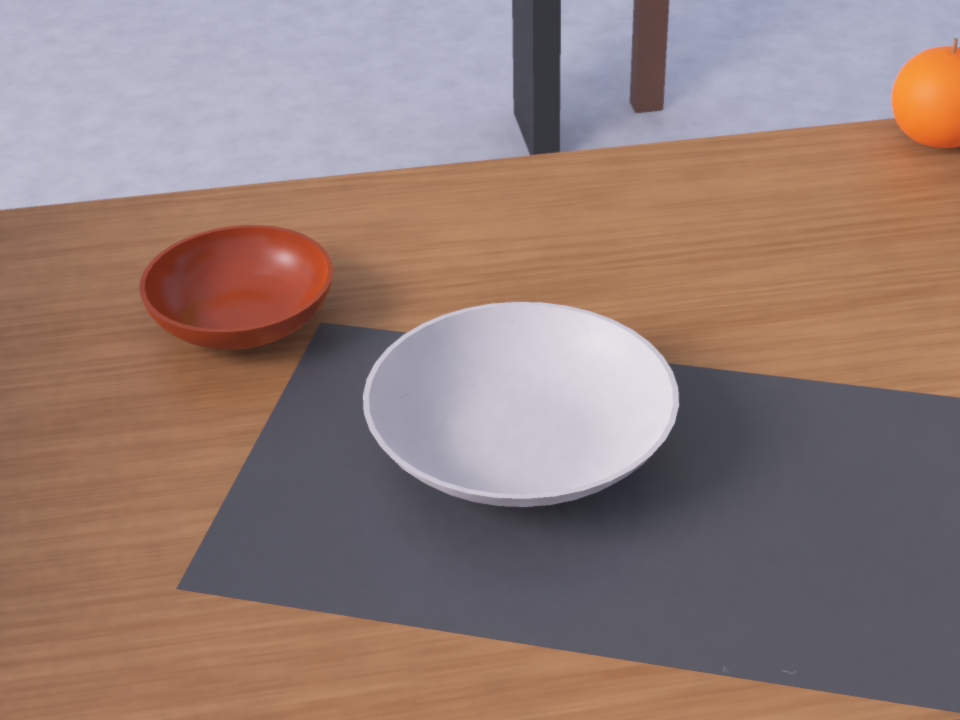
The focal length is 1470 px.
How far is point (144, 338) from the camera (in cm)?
86.3
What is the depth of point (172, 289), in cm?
87.9
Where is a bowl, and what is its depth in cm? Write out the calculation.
Pixel: (237, 285)
Opposite edges: (144, 305), (332, 268)
Size in pixels = √((332 − 144)² + (305 − 268)²) = 192 px
Real size ≈ 11.0 cm
Depth = focal length × real size / size in pixels = 1470 × 11.0 / 192 = 84.2 cm
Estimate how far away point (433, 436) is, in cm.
77.7
